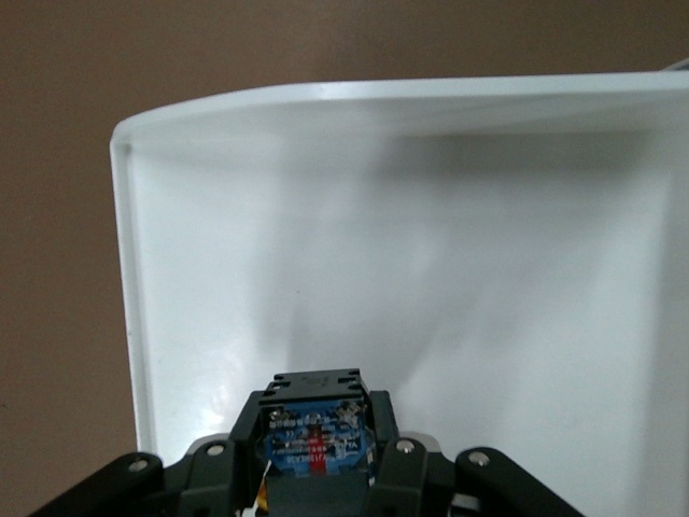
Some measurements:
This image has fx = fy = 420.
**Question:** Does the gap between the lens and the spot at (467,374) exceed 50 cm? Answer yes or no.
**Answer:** No

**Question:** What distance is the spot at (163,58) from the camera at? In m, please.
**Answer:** 0.364 m

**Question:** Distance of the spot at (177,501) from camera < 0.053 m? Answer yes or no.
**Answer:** No

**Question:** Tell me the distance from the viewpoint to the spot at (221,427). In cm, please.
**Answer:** 27.1 cm

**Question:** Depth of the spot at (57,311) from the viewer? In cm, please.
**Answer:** 39.2 cm

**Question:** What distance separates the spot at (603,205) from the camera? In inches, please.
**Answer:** 9.7 in

